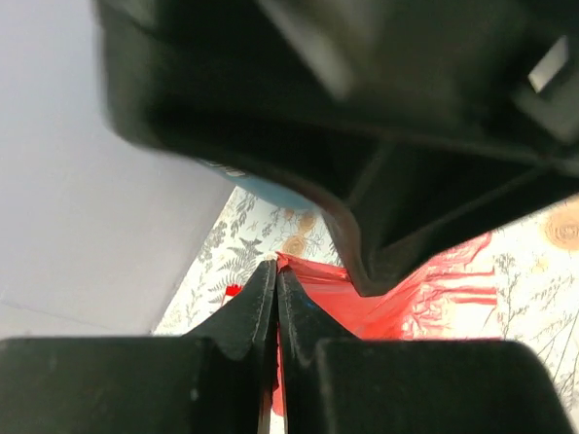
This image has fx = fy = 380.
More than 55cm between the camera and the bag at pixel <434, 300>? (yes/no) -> no
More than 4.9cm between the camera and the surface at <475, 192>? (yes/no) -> yes
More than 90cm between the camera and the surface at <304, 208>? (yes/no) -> no
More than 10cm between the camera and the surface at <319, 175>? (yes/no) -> no
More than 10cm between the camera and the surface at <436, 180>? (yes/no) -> no
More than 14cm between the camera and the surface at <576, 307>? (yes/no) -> yes
